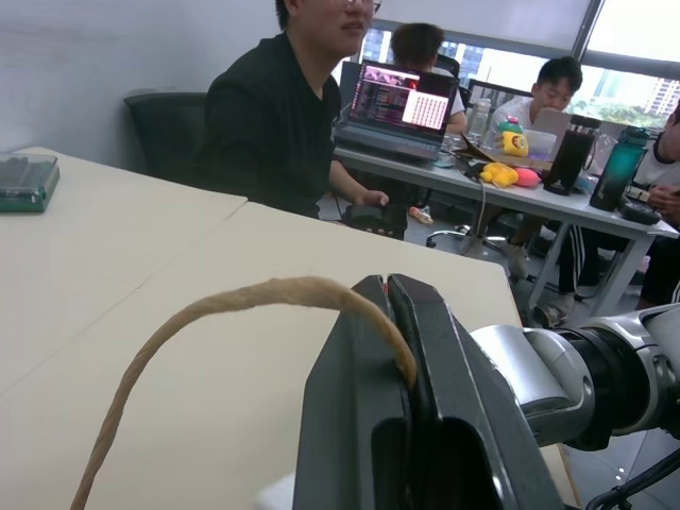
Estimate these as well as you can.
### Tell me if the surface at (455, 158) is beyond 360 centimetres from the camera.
Nope

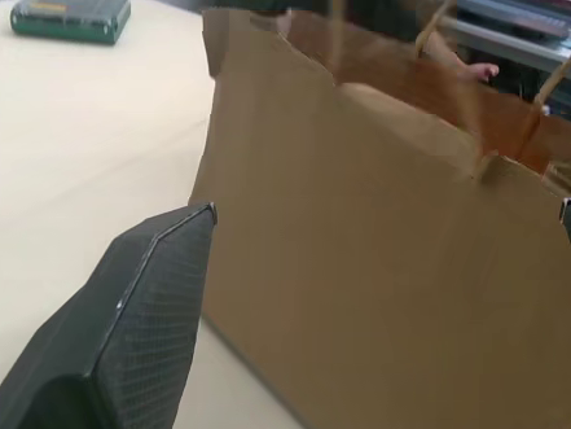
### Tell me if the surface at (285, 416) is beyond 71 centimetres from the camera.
Nope

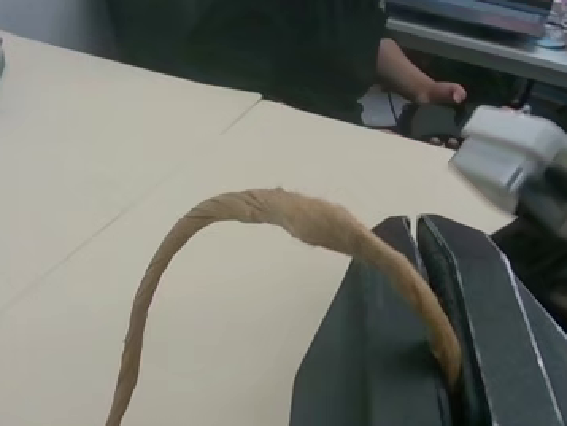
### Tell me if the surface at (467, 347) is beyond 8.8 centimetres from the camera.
Nope

